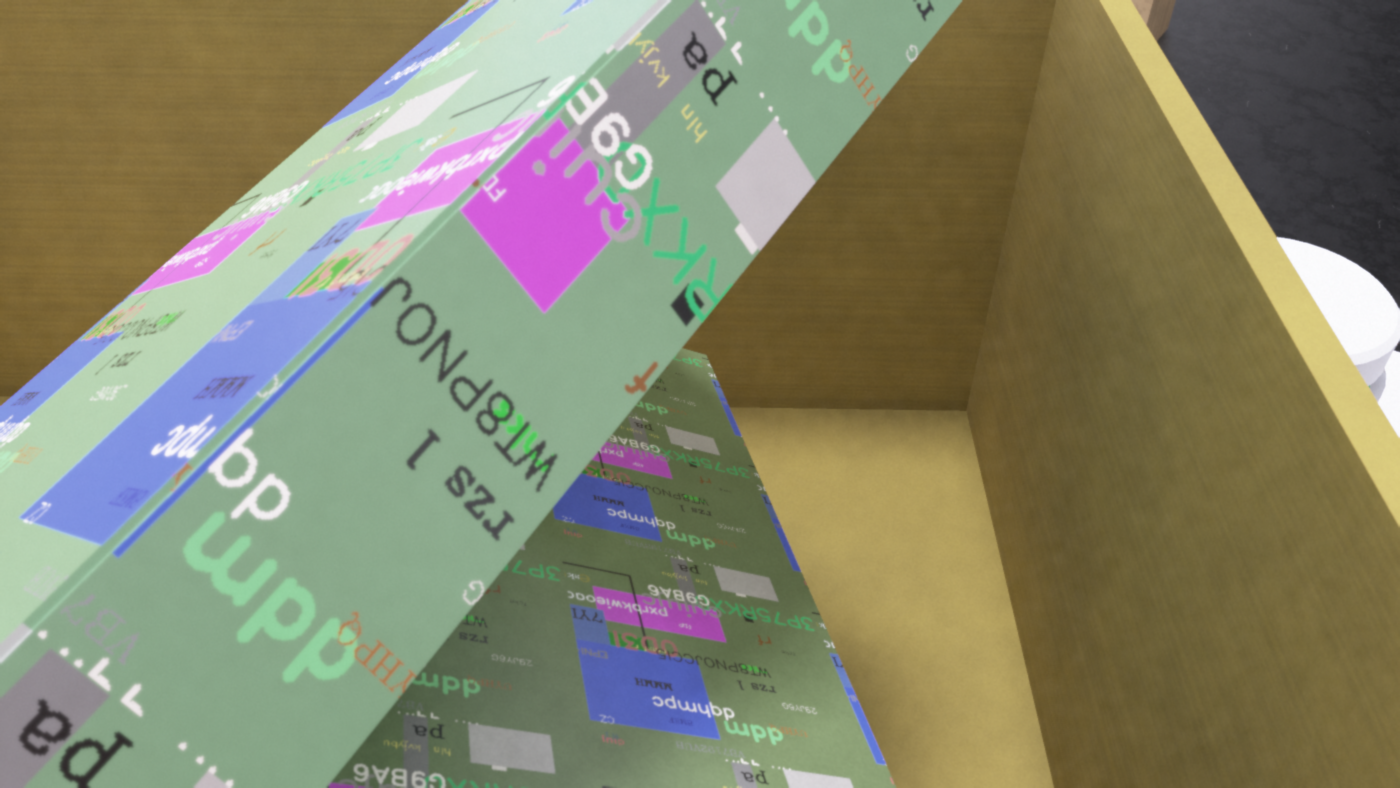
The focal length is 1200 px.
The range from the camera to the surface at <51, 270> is 39.0 cm.
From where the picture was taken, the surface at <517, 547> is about 14.2 cm away.
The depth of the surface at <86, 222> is 37.8 cm.
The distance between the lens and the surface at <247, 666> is 12.2 cm.
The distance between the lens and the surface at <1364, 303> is 32.7 cm.
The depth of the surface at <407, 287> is 13.4 cm.
